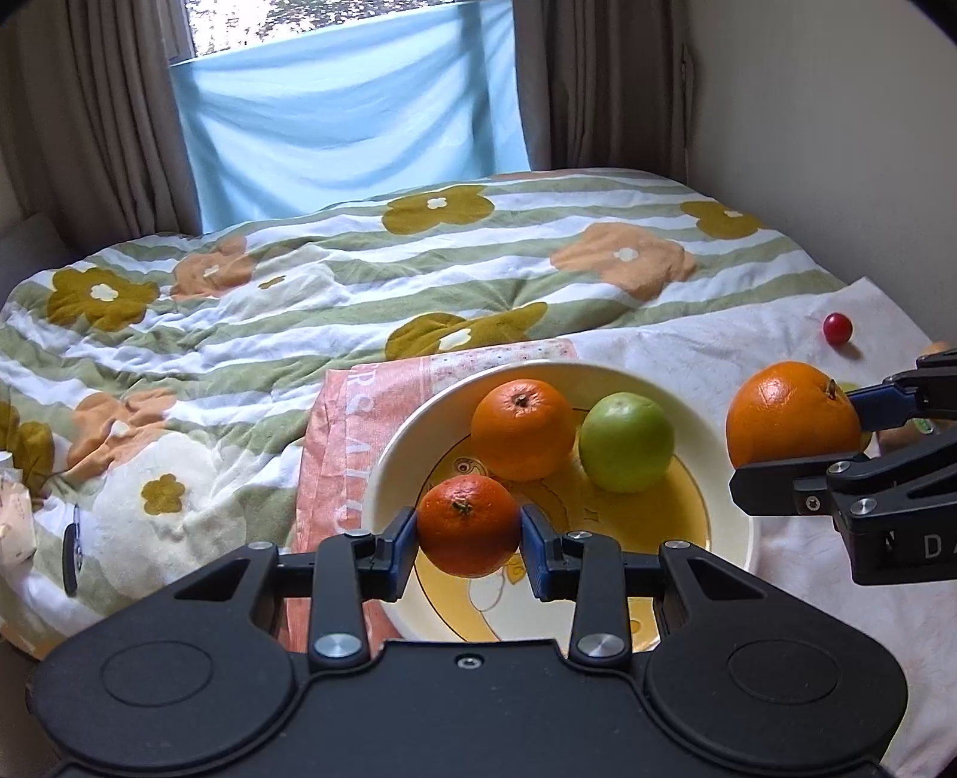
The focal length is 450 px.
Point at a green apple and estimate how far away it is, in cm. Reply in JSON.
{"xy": [626, 438], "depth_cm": 21.1}
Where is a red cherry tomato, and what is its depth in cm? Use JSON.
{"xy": [838, 328], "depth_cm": 30.1}
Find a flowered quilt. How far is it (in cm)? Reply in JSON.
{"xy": [164, 365], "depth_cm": 71.3}
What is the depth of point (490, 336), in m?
0.624
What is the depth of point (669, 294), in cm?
71.1
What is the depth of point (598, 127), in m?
1.197
